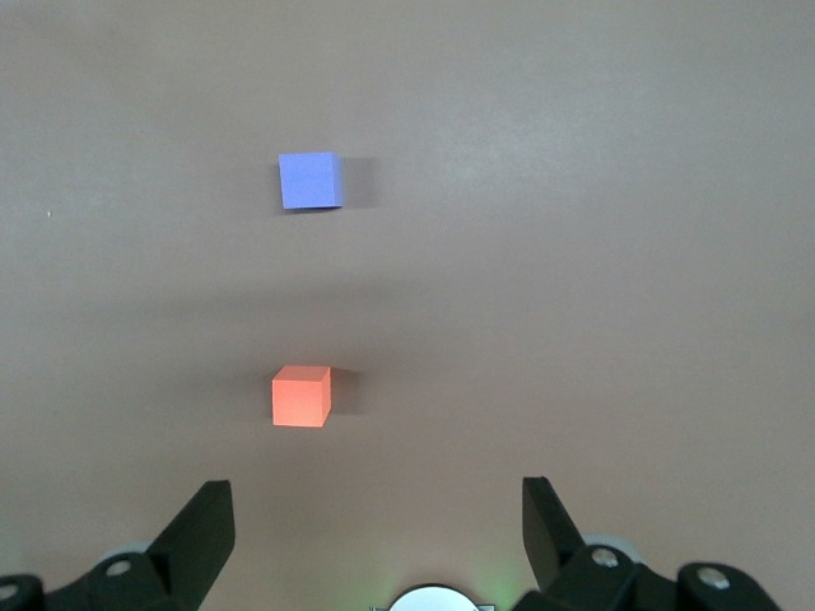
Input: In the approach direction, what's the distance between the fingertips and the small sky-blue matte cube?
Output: Still 40.7 centimetres.
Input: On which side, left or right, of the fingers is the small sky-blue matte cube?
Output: Looks like left.
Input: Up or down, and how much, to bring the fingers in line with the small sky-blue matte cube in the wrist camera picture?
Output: It's 16.2 centimetres up.
